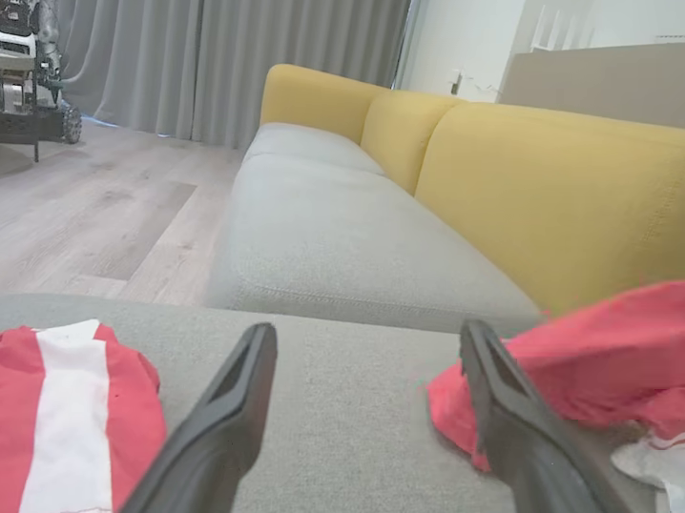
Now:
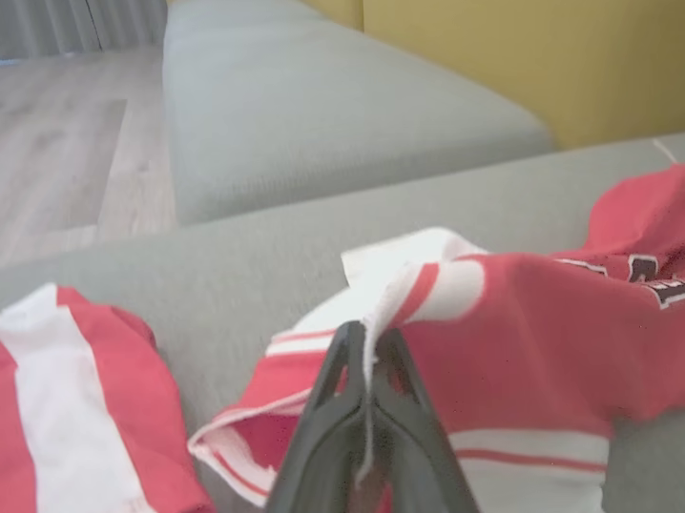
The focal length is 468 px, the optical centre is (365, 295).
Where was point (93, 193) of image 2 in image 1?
[135, 253]
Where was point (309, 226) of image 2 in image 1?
[315, 340]
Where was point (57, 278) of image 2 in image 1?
[97, 316]
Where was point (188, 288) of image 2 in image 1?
[199, 358]
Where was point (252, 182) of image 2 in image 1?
[279, 289]
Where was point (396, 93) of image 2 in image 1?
[423, 254]
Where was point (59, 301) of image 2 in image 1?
[97, 335]
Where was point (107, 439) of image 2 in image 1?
[98, 454]
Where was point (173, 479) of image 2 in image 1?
hidden
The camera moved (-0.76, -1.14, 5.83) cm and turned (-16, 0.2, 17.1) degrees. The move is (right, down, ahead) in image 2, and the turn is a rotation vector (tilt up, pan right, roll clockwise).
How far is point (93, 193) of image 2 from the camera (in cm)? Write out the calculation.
Same point in image 1: (135, 253)
Lens distortion: small
Without the rotation = (135, 253) rotated by (16, -0.2, -17.1) degrees = (100, 192)
Parallax in x = 100 − 93 = 7 px, too small to triangulate
Depth ≈ 132.3 cm
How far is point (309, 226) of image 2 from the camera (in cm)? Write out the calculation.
Same point in image 1: (315, 340)
Lens distortion: small
Without the rotation = (315, 340) rotated by (16, -0.2, -17.1) degrees = (309, 223)
Parallax in y = 223 − 226 = -3 px, too small to triangulate
Depth ≈ 39.5 cm
